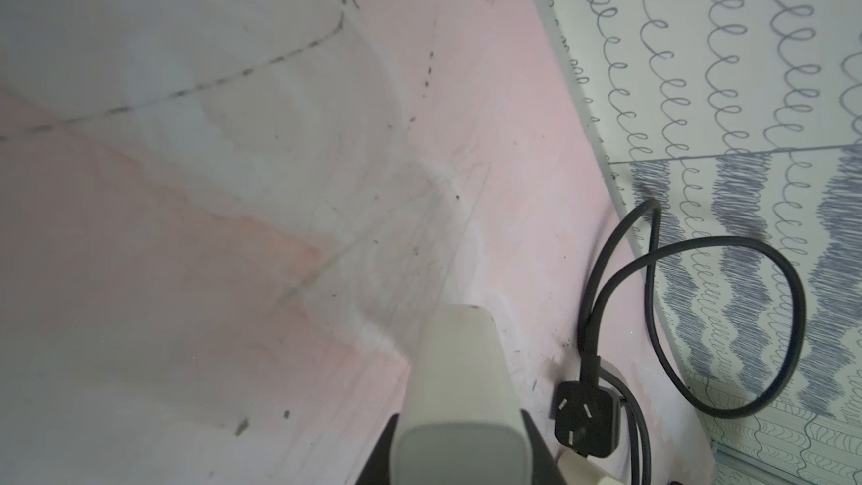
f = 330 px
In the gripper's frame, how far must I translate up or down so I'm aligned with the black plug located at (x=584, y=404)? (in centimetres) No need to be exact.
down by 8 centimetres

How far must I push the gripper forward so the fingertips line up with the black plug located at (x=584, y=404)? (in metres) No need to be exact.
approx. 0.07 metres

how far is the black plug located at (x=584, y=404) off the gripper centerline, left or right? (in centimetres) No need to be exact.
right by 7 centimetres

